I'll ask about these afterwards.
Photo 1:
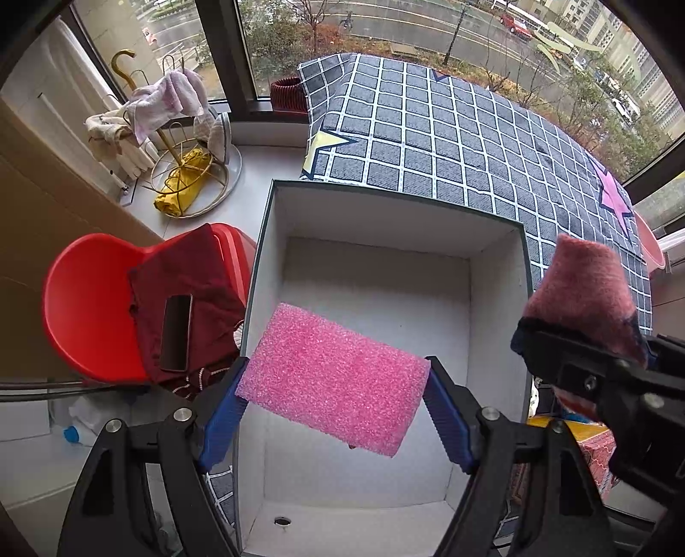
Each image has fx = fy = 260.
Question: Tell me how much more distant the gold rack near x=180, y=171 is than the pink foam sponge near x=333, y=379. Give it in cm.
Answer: roughly 65.9 centimetres

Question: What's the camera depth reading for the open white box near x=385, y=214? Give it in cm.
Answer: roughly 19.8 centimetres

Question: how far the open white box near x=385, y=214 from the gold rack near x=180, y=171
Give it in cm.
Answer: roughly 89.6 centimetres

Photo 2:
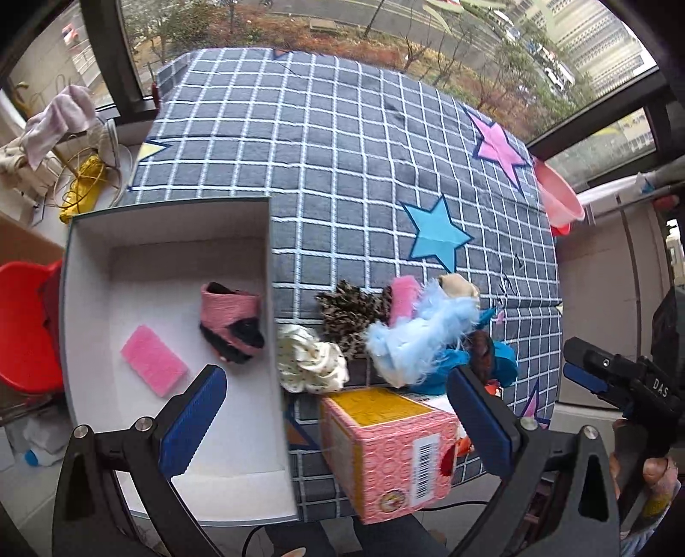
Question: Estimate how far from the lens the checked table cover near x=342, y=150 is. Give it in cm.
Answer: roughly 33.1 centimetres

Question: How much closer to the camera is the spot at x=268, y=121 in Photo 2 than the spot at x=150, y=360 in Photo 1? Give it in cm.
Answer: 13.1 centimetres

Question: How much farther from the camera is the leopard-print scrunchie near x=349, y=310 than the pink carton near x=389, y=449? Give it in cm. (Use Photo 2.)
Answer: roughly 14.0 centimetres

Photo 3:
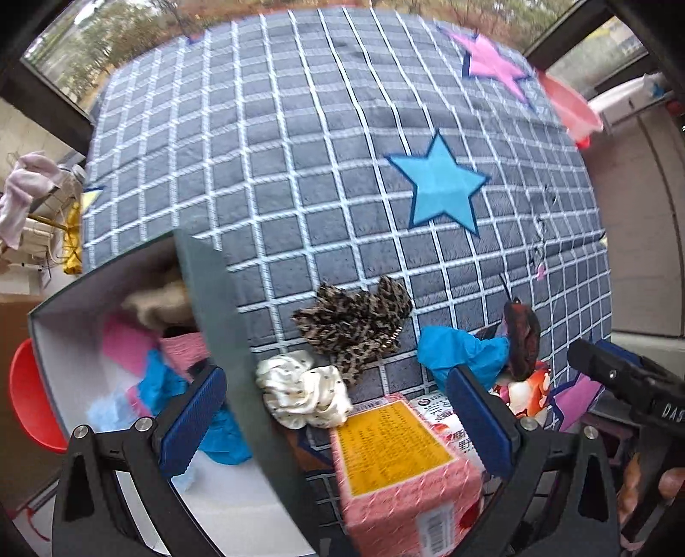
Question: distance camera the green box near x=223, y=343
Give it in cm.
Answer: roughly 17.1 centimetres

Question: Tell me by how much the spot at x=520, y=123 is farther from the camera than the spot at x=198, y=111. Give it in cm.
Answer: roughly 4.4 centimetres

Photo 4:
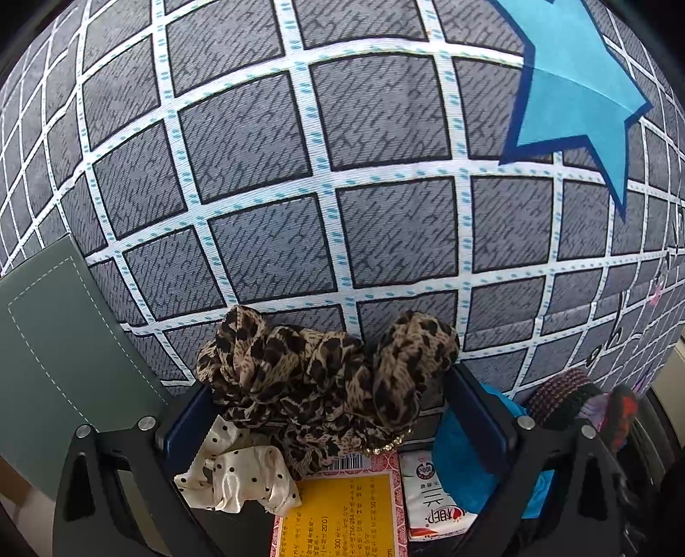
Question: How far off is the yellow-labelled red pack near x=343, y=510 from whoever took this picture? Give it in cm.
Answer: roughly 10.8 centimetres

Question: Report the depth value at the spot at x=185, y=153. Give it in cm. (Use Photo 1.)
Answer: roughly 79.9 centimetres

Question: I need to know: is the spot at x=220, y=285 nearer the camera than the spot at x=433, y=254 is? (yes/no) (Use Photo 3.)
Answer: yes

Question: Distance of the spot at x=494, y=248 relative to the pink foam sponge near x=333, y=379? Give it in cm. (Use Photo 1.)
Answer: roughly 20.7 centimetres

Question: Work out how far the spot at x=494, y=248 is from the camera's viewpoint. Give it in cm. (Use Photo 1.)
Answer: roughly 21.5 centimetres

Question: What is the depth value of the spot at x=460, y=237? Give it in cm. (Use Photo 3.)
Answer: roughly 25.4 centimetres

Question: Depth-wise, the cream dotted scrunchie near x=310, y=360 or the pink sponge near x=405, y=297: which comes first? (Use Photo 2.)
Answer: the cream dotted scrunchie

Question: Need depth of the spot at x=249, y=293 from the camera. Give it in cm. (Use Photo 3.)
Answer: roughly 23.2 centimetres

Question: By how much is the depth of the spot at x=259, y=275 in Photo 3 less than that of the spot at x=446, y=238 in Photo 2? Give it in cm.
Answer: 12.8 centimetres

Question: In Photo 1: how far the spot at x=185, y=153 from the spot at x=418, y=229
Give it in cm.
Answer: roughly 100.8 centimetres

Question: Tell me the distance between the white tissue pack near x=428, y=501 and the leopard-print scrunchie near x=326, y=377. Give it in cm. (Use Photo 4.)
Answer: roughly 10.9 centimetres

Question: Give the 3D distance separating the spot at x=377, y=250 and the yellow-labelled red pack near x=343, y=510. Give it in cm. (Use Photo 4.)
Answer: roughly 13.6 centimetres

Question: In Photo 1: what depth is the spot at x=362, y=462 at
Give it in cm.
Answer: roughly 21.7 centimetres

